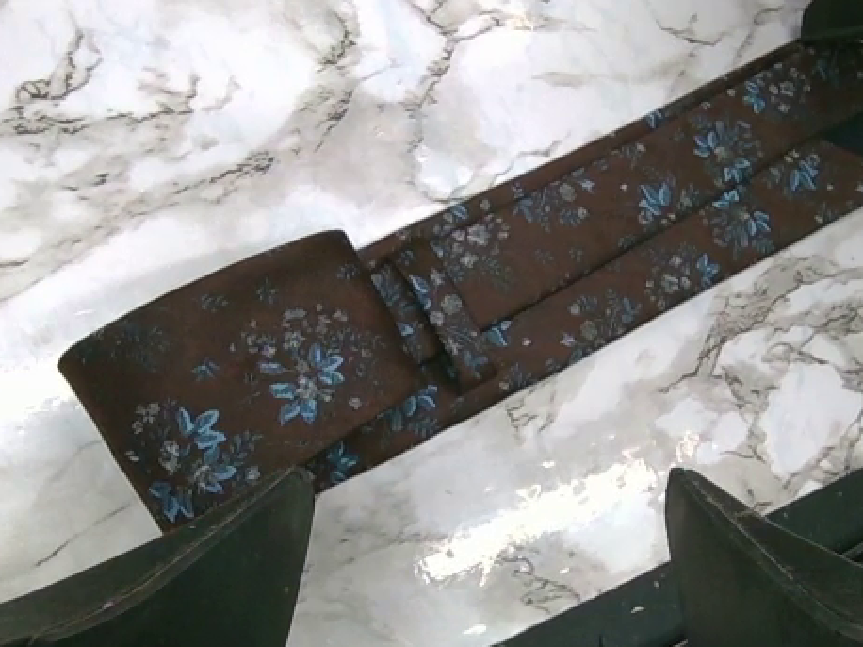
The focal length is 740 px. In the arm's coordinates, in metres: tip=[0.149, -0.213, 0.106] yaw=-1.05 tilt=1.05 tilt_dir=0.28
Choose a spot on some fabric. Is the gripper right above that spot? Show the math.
Fabric: at (319, 355)
Where the gripper would land: (381, 491)
Offset right in the image ~ -0.028 m
Offset up in the image ~ 0.033 m
Image right, in the arm's axes = (cos(yaw), sin(yaw)) = (cos(-1.05), sin(-1.05)) = (0.498, -0.867)
Image up, in the arm's axes = (-sin(yaw), cos(yaw)) = (0.867, 0.498)
Move = offset right * image right + offset up * image up = -0.028 * (0.498, -0.867) + 0.033 * (0.867, 0.498) = (0.015, 0.041) m
Target = tip + move = (0.149, -0.213) + (0.015, 0.041) = (0.164, -0.172) m
Length of the move = sqrt(0.015**2 + 0.041**2) = 0.044 m
Lined up (within 0.02 m)? 0.044 >= 0.02, so no
